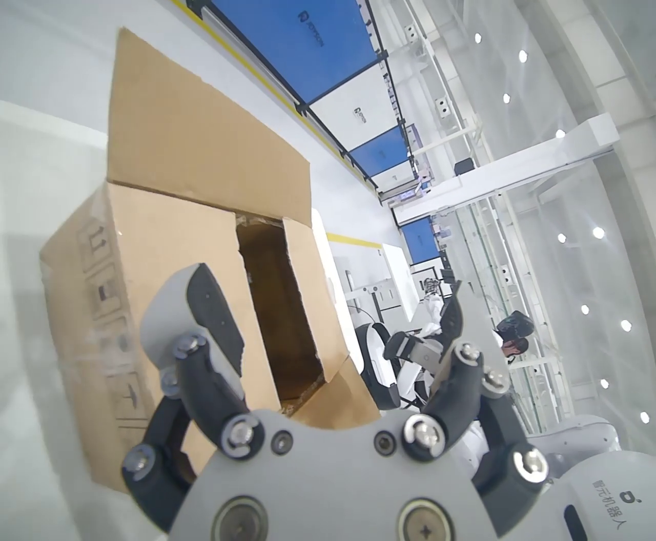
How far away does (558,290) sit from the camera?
5.300 m

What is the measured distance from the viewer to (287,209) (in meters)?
0.358

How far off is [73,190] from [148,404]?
287mm

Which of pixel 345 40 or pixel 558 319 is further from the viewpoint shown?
pixel 558 319

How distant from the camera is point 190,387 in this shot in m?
0.067

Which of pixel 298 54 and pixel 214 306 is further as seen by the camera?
pixel 298 54

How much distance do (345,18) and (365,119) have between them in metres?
1.454

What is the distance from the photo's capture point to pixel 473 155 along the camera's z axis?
18.676 ft

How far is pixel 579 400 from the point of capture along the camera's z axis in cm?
499.8

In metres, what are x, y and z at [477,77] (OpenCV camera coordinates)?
(3.200, -4.349, 5.203)

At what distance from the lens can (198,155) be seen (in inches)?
8.88

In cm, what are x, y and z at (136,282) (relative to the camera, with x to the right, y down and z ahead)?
(-13.9, 0.8, 16.5)

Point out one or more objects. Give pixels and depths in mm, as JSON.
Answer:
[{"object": "box", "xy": [169, 240], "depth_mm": 191}]

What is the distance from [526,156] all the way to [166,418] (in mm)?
6364

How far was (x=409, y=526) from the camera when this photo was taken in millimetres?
44

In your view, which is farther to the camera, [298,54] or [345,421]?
[298,54]

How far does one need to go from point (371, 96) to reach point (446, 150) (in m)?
3.809

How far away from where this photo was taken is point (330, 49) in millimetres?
2228
